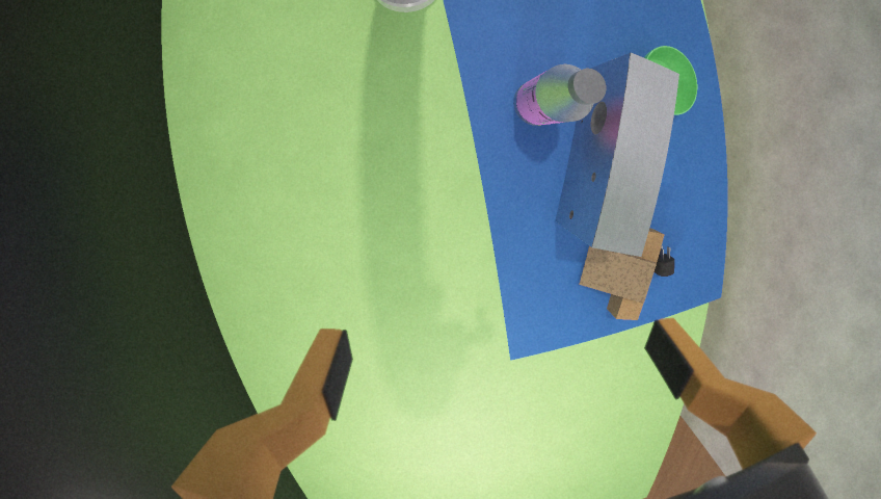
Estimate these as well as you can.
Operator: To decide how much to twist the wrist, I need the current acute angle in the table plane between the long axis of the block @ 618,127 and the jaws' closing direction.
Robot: 80°
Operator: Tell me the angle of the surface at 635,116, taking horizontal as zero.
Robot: 0°
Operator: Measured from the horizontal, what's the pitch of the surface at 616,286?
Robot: 30°
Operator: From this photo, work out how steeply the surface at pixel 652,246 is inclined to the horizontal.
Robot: 0°
